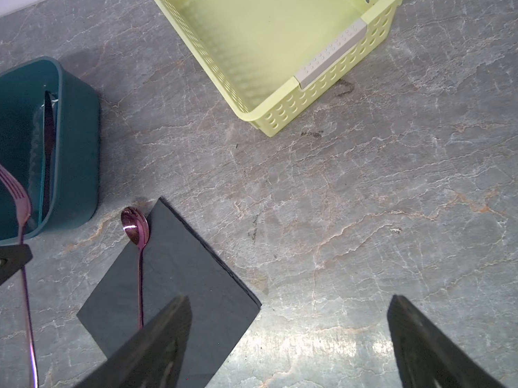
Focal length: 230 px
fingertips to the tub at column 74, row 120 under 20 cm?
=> no
